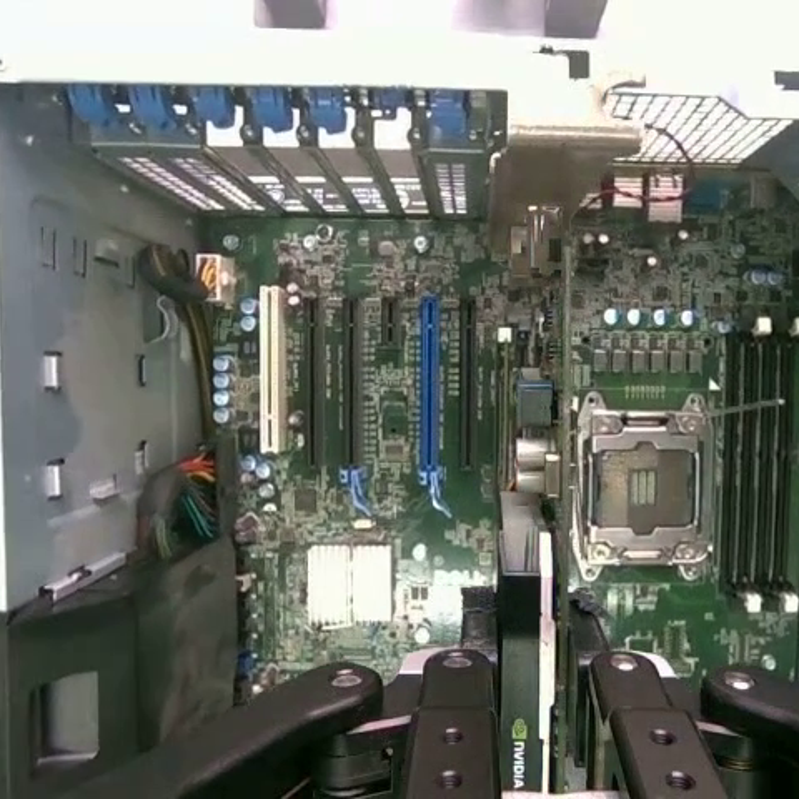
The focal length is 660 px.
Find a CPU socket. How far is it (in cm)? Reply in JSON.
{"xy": [645, 461], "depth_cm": 35.5}
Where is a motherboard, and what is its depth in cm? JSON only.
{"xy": [405, 382], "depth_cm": 35.1}
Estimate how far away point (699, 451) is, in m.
0.356
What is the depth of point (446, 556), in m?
0.357
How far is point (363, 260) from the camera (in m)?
0.349
